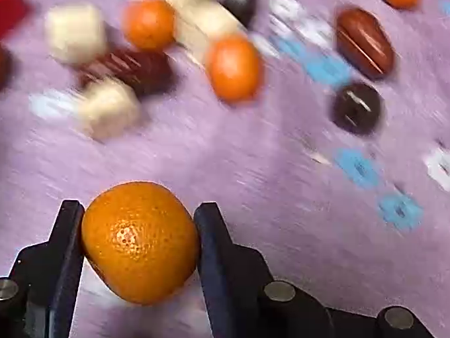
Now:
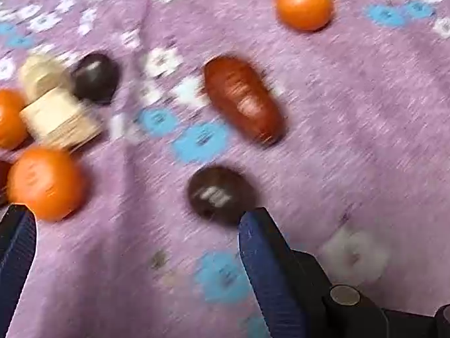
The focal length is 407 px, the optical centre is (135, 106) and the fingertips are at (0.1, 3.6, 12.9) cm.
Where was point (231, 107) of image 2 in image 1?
[357, 46]
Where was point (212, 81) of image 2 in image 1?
[345, 24]
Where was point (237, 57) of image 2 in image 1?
[363, 9]
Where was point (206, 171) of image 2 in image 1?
[350, 83]
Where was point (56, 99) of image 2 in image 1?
[216, 10]
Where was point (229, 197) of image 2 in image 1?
[368, 108]
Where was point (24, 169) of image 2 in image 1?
[218, 54]
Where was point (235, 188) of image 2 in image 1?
[372, 102]
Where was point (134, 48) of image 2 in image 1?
out of view
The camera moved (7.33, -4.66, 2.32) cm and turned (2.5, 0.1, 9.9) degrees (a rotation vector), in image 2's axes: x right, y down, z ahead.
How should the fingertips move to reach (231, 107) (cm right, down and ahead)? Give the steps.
Same point in image 1: (357, 46)
Lens distortion: too large to triangulate
Depth by eye ≈ 17.4 cm
Right of the camera = (x − centre x) × depth ÷ focal length = (231 − 135) × 17.4 ÷ 407 = 4.1 cm
Down from the camera = (y − centre y) × depth ÷ focal length = (107 − 106) × 17.4 ÷ 407 = 0.0 cm
Offset = (right, down, depth) − fingertips = (4.1, 0.0, 17.4) − (0.1, 3.6, 12.9) = (4.0, -3.6, 4.5) cm
Between the fingers? no
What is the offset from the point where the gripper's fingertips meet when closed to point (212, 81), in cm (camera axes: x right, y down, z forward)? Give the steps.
Same point in image 1: (345, 24)
Lens distortion: too large to triangulate
Depth by eye ≈ 18.3 cm
Right of the camera = (x − centre x) × depth ÷ focal length = (212 − 135) × 18.3 ÷ 407 = 3.5 cm
Down from the camera = (y − centre y) × depth ÷ focal length = (81 − 106) × 18.3 ÷ 407 = -1.1 cm
Offset = (right, down, depth) − fingertips = (3.5, -1.1, 18.3) − (0.1, 3.6, 12.9) = (3.4, -4.7, 5.4) cm
Between the fingers? no
